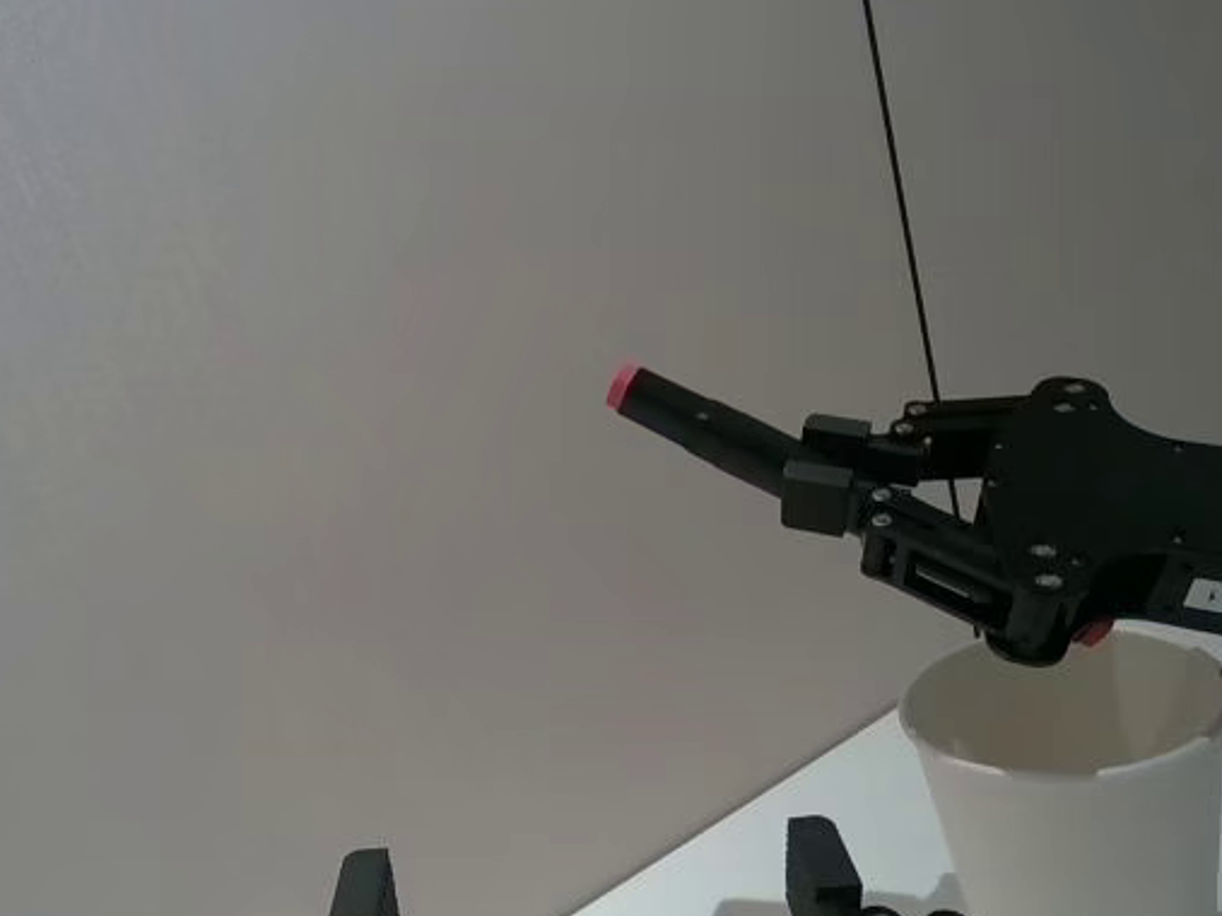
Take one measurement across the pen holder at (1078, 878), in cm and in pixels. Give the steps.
Real size ~ 7.2 cm
Opposite edges: (944, 834), (1218, 858)
Size in the image = sqrt((1218 - 944)**2 + (858 - 834)**2) = 275 px
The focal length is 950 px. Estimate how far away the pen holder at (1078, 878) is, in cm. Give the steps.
Depth = focal length * real size / size in the image = 950 * 7.2 / 275 = 24.9 cm
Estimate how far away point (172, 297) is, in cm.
31.7
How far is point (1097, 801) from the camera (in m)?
0.244
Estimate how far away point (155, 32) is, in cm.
30.5
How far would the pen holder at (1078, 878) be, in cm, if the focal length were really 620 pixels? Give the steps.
Depth = focal length * real size / size in the image = 620 * 7.2 / 275 = 16.2 cm
